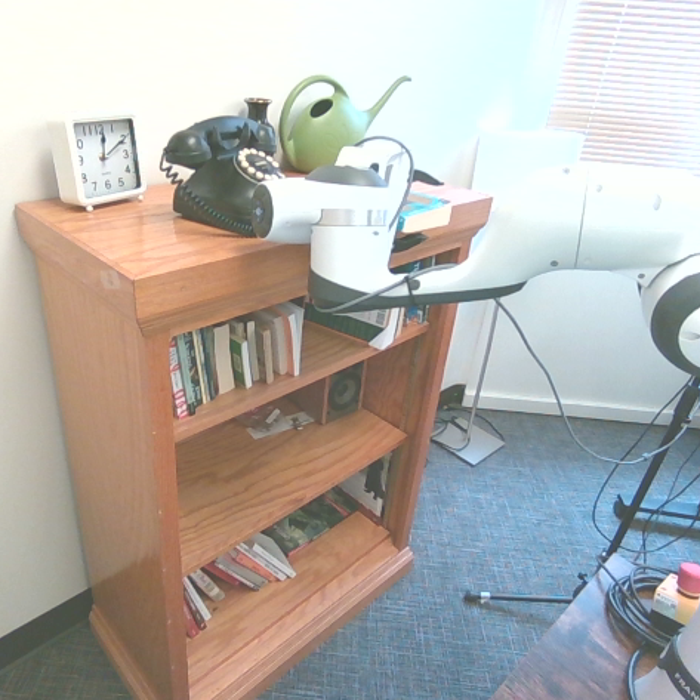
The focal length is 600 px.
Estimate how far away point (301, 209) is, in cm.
72.3
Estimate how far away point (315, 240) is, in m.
0.73
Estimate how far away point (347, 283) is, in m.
0.72
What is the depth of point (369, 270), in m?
0.71
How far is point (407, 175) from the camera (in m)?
0.89
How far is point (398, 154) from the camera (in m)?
0.85
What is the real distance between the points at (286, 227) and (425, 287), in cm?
19.0
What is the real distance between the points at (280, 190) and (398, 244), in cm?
28.6
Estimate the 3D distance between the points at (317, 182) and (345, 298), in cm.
14.4
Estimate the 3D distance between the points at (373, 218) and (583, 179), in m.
0.22
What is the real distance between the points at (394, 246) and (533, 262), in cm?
34.3
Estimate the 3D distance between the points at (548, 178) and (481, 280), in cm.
12.0
